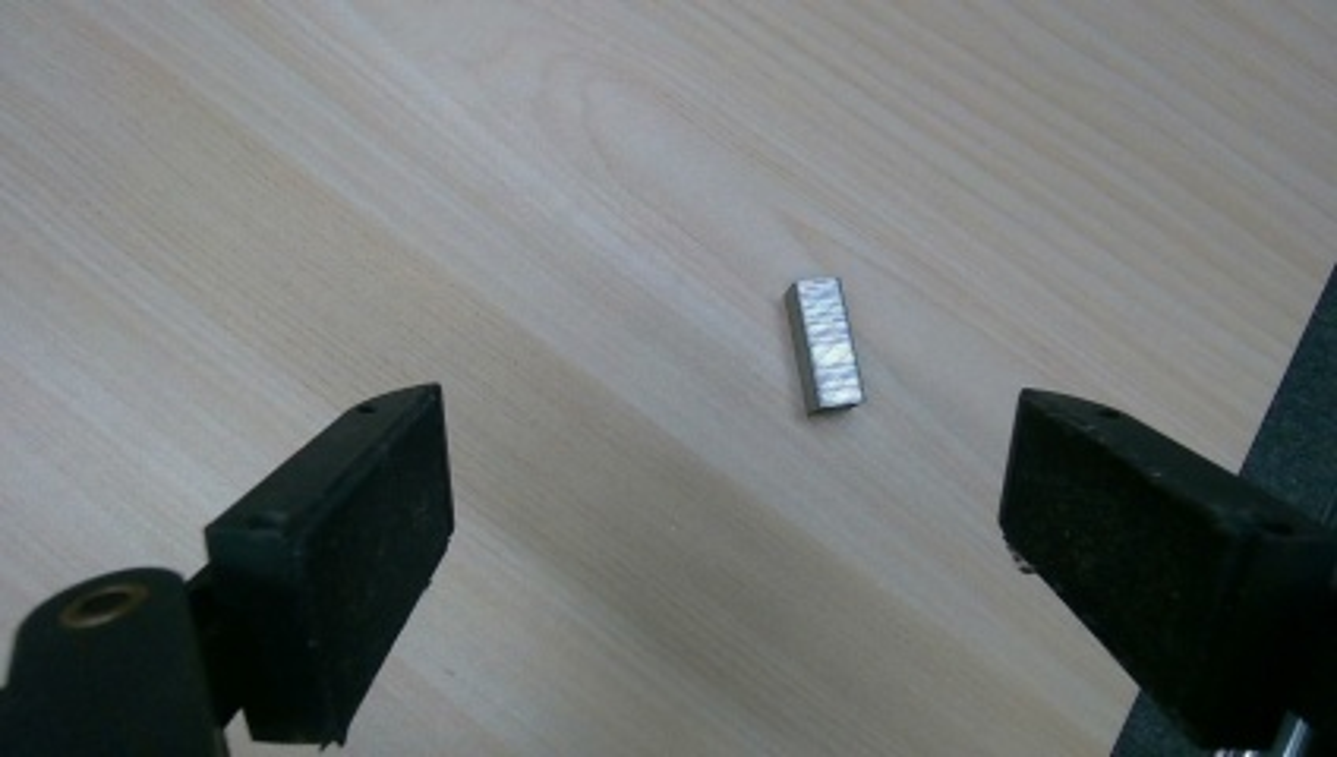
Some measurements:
In real life, the staple strip is about 3 cm long.
In camera coordinates, the staple strip has a depth of 18 cm.
